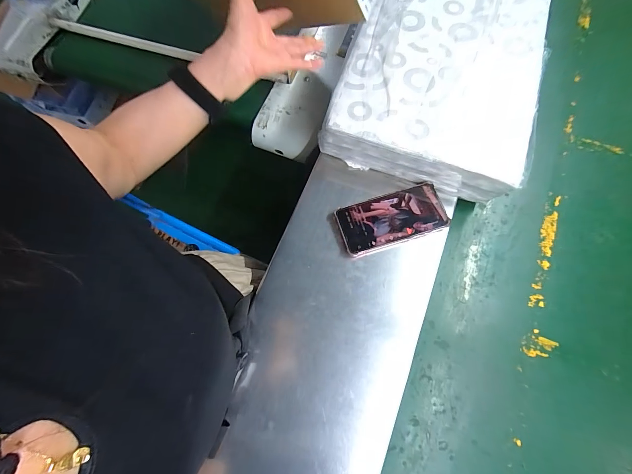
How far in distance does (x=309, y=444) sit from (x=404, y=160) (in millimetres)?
408

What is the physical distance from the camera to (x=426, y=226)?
1.454 feet

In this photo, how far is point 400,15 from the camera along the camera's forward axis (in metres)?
0.490

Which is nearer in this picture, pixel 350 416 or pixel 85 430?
pixel 85 430

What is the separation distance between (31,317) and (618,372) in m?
0.643

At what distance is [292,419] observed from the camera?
0.377 metres

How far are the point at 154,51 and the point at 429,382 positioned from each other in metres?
0.870

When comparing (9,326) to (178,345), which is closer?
(9,326)

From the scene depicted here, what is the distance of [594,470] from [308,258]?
0.467 metres

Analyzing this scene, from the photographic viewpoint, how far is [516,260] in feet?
1.525

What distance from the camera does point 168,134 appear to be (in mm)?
345

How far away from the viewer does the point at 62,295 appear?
16.4 centimetres

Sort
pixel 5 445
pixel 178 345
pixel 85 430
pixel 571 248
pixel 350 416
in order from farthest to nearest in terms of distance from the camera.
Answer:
pixel 571 248, pixel 350 416, pixel 178 345, pixel 85 430, pixel 5 445

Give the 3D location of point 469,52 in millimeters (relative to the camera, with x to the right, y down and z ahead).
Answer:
(243, -293, 465)

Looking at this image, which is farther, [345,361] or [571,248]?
[571,248]

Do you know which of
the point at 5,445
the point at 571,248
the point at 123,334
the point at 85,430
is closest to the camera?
the point at 5,445

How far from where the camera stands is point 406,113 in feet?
1.429

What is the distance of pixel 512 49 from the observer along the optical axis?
47.7 cm

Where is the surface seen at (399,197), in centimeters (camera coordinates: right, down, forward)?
(13.1, -6.1, 45.7)

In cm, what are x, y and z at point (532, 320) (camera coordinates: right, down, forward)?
(32.3, 12.5, 43.7)

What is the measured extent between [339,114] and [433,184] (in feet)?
0.600

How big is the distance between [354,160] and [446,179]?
0.475 feet

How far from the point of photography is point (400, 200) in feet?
1.496
